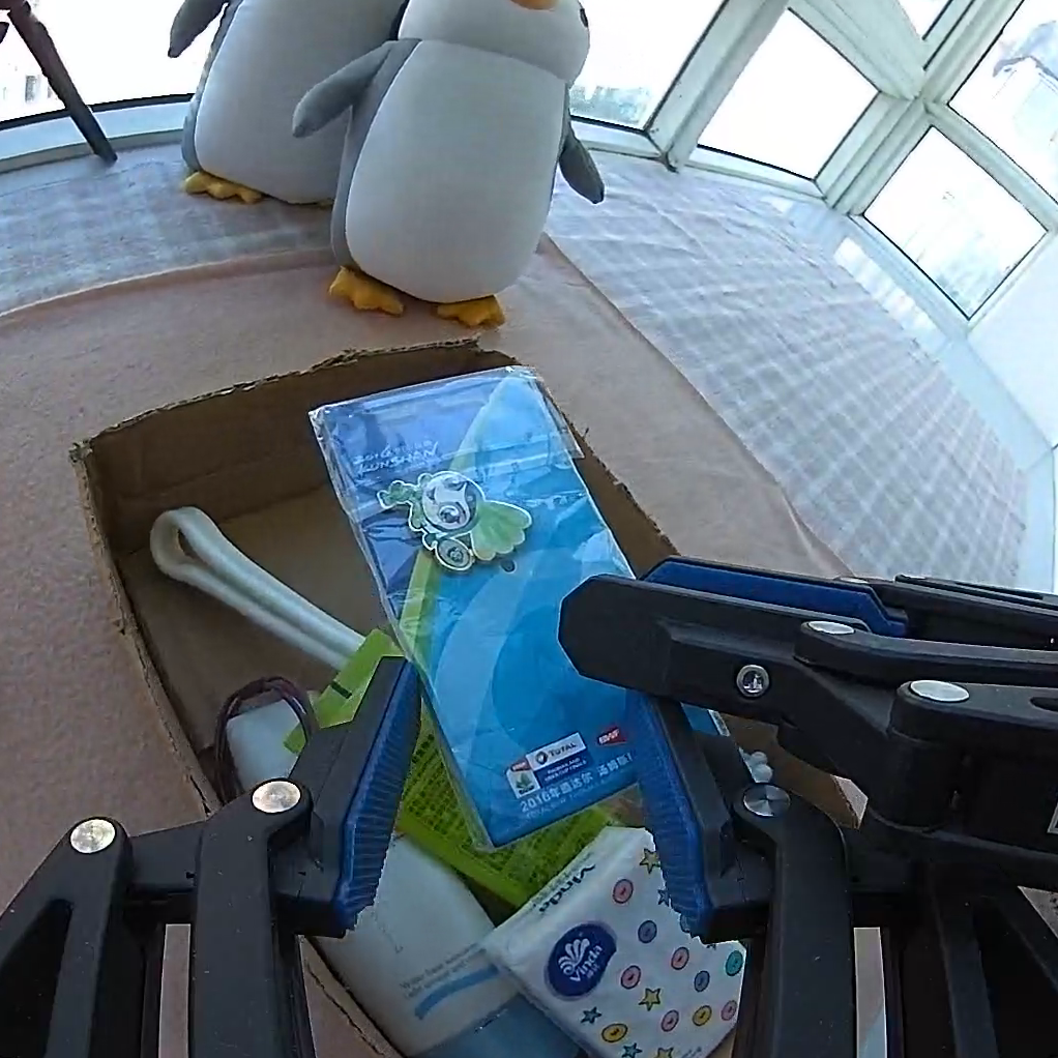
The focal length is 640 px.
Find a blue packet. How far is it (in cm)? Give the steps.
Location: (459, 486)
Edges: (395, 633), (616, 545)
Span in the image = sqrt((616 - 395)^2 + (633 - 545)^2) = 238 px
Real span ≈ 4.9 cm
Depth = focal length * real span / span in the image = 640 * 4.9 / 238 = 13.2 cm
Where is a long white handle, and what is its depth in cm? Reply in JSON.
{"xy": [188, 546], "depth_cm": 19.2}
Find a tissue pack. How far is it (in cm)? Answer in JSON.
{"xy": [603, 952], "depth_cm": 13.9}
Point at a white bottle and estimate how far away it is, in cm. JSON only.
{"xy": [413, 962], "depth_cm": 13.7}
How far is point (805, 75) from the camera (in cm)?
85.5
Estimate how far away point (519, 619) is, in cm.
12.3
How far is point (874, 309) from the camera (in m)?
0.830
